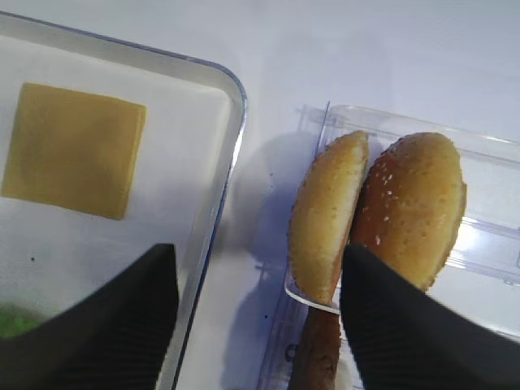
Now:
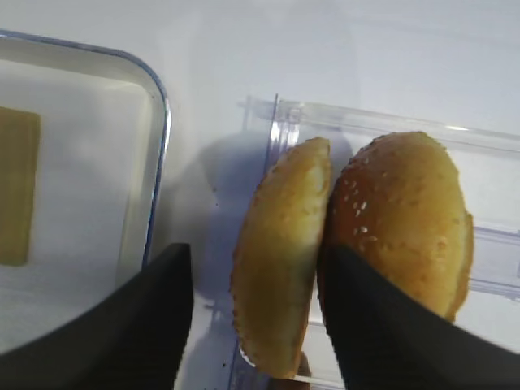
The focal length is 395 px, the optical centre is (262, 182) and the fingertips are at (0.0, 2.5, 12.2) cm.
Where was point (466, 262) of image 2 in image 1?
[459, 214]
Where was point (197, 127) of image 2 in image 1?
[262, 126]
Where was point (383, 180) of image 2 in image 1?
[405, 160]
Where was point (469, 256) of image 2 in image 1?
[461, 211]
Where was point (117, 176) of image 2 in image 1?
[199, 158]
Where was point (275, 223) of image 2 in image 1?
[327, 178]
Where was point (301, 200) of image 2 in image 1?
[347, 165]
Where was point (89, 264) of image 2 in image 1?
[171, 224]
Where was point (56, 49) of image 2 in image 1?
[169, 59]
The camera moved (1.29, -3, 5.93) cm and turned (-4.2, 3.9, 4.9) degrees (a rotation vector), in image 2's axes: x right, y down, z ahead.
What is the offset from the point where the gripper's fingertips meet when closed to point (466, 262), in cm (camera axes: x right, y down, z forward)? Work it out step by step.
Match in image 1: (459, 214)
Lens distortion: small
With the camera's turn undone = (459, 214) rotated by (4.2, -3.9, -4.9) degrees = (427, 169)
Shift in y = 169 − 262 = -93 px
Pixels from centre = 169 − 182 = -13 px
Depth = (focal length × move down − pixels from centre × move ahead) / shift = (395 × (-3) − (-13) × 5.93) / (-93) = (-1185 − (-77.09)) / (-93) = -1107.91 / (-93) = 11.9 cm
Right of the camera = (x − centre x) × depth / focal length = (466 − 262) × 11.9 / 395 = 6.1 cm
Down from the camera = (y − centre y) × depth / focal length = (262 − 182) × 11.9 / 395 = 2.4 cm
From the fingertips = (right, down, depth) − fingertips = (6.1, 2.4, 11.9) − (0.0, 2.5, 12.2) = (6.1, -0.1, -0.3) cm
Is that point where the fingertips would close? no
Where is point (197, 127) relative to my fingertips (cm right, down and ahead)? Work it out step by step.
Match in image 1: (262, 126)
Lens distortion: small
With the camera's turn undone = (262, 126) rotated by (4.2, -3.9, -4.9) degrees = (229, 97)
Shift in x = 229 − 197 = 32 px
Pixels from centre = 229 − 262 = -33 px
Depth = (focal length × move right − pixels from centre × move ahead) / shift = (395 × 1.29 − (-33) × 5.93) / 32 = (509.55 − (-195.69)) / 32 = 705.24 / 32 = 22.0 cm
Right of the camera = (x − centre x) × depth / focal length = (197 − 262) × 22.0 / 395 = -3.6 cm
Down from the camera = (y − centre y) × depth / focal length = (127 − 182) × 22.0 / 395 = -3.1 cm
From the fingertips = (right, down, depth) − fingertips = (-3.6, -3.1, 22.0) − (0.0, 2.5, 12.2) = (-3.6, -5.6, 9.8) cm
Is that point where the fingertips would close? no
